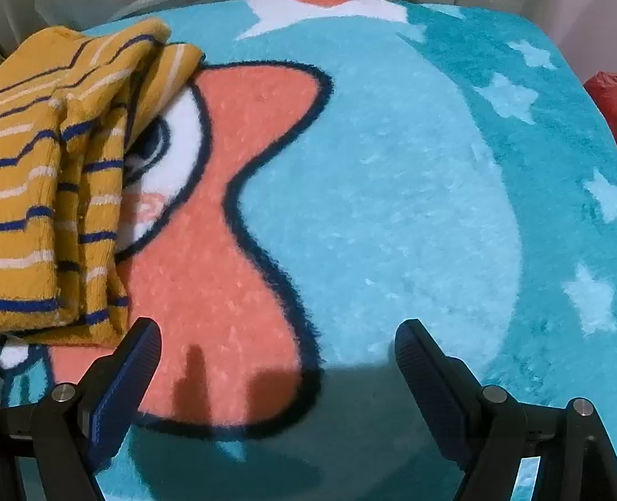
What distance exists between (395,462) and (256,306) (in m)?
0.098

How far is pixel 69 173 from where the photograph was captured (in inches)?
5.55

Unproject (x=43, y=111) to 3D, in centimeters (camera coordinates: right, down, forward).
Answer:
(-14.1, -7.3, 13.3)

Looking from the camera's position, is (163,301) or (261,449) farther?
(163,301)

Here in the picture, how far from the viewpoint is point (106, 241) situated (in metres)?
0.149

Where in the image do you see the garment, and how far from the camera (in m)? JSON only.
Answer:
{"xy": [21, 201], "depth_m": 0.127}

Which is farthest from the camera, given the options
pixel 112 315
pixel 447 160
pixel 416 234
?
pixel 447 160

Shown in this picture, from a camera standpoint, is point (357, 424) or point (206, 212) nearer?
point (357, 424)

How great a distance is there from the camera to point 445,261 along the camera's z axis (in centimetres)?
16.6

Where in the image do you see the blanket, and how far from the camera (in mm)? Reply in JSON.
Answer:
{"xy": [424, 190], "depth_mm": 183}

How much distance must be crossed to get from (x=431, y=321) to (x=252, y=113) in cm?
16.6

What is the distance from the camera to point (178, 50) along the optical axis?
0.702 ft

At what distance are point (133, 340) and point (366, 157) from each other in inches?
6.11

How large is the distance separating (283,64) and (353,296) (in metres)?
0.180

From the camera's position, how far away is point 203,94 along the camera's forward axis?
22.2 cm

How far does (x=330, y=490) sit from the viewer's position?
0.124 metres

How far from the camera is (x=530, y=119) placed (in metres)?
0.216

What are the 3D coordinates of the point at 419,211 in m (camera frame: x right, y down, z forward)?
(0.060, -0.020, 0.178)

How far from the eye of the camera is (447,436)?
74 millimetres
